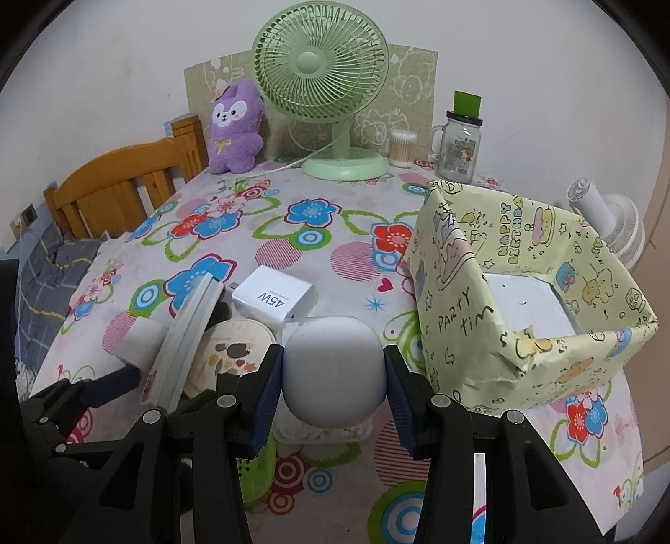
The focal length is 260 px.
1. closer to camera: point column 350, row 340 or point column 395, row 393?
Point column 395, row 393.
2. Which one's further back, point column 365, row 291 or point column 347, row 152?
Point column 347, row 152.
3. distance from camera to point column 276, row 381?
9.8 cm.
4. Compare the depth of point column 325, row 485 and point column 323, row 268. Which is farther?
Point column 323, row 268.
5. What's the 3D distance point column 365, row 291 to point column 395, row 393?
15.1 cm.
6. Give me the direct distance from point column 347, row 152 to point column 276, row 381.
46.2 cm.
